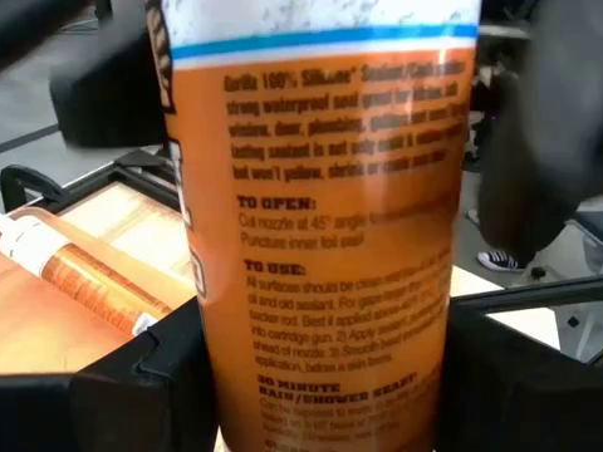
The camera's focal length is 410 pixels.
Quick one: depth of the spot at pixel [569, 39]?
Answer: 0.068 meters.
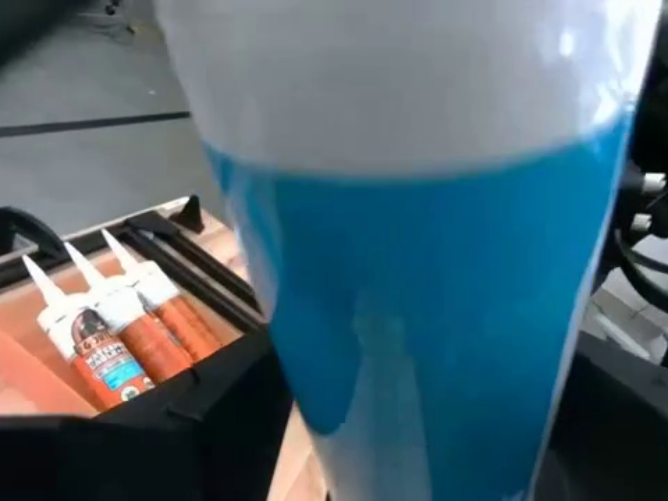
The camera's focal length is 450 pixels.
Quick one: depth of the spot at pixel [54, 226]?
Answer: 1.860 meters.
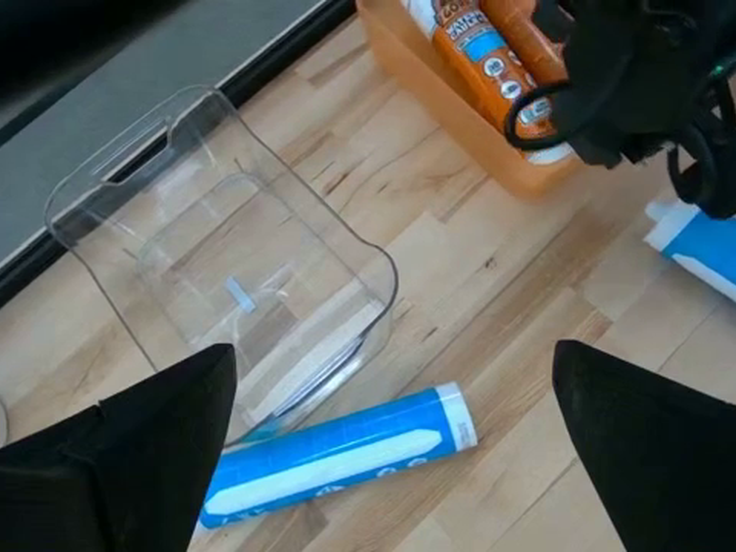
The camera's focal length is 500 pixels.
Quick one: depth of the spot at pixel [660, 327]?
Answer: 0.387 meters.
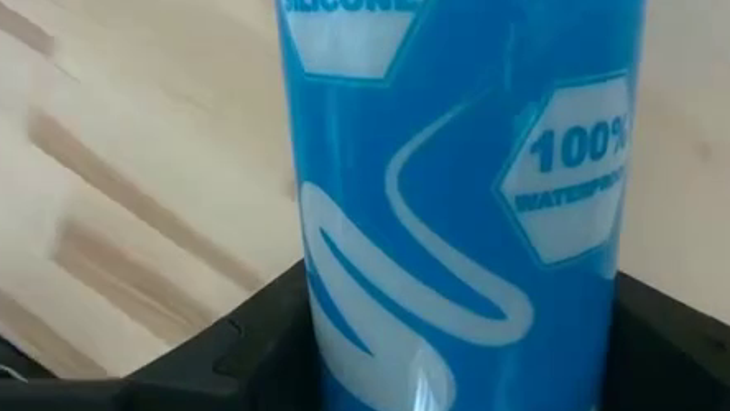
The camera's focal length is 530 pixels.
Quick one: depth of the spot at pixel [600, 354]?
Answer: 0.077 meters.
